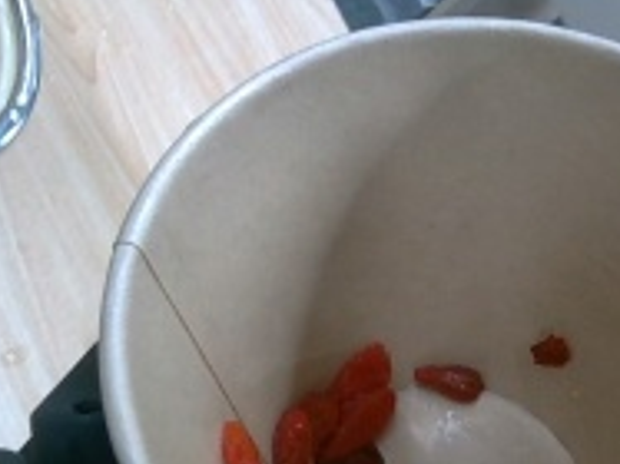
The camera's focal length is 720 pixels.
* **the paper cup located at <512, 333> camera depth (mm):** 129
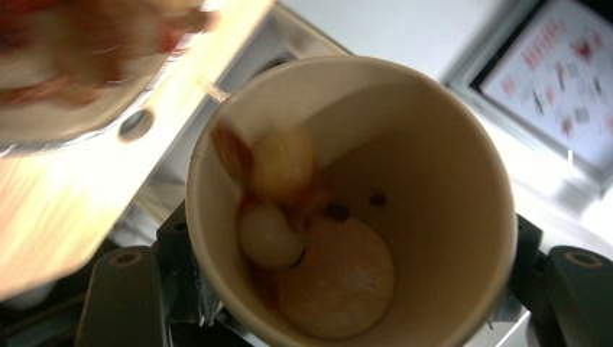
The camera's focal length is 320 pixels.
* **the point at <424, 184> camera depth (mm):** 100
